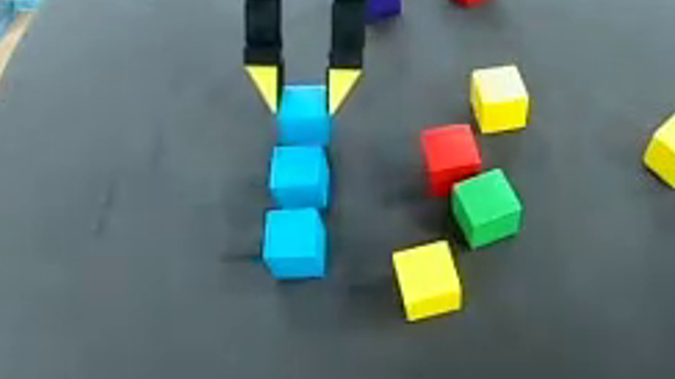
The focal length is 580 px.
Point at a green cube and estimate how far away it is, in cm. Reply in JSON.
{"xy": [488, 211], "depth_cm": 32.6}
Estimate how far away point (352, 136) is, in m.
0.392
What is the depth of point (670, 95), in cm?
39.7
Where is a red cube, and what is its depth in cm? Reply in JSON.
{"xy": [452, 150], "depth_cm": 34.6}
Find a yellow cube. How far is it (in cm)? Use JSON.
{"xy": [427, 275], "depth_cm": 31.1}
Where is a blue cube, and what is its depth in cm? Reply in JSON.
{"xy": [291, 228], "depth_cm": 32.9}
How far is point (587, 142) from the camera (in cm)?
38.0
